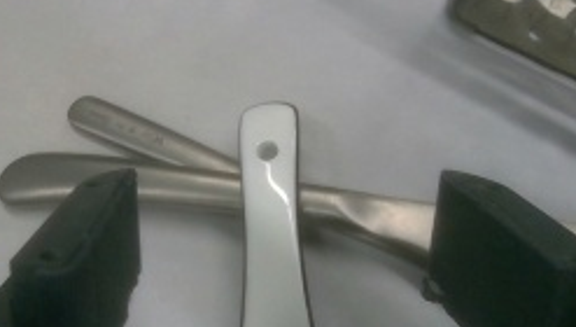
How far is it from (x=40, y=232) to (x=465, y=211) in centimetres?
6.9

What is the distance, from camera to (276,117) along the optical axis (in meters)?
0.146

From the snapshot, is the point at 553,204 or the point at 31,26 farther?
the point at 31,26

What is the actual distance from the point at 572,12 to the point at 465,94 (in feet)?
0.118

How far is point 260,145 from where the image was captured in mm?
141

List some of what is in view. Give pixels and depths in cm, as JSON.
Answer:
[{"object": "white spoon", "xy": [271, 272], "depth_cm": 12.5}]

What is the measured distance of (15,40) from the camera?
7.25 inches

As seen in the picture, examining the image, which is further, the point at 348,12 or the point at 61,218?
the point at 348,12

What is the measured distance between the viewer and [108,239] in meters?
0.078

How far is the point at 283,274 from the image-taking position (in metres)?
0.125

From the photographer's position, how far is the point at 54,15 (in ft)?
0.623

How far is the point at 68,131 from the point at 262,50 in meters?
0.073

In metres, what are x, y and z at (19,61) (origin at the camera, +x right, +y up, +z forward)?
(-0.100, 0.038, 0.180)

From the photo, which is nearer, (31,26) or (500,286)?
(500,286)

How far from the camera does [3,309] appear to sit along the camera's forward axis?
0.196ft

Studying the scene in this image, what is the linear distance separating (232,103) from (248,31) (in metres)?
0.031

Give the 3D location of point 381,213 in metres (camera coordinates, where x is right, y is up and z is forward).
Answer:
(0.024, -0.013, 0.137)

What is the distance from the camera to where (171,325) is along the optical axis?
137 millimetres
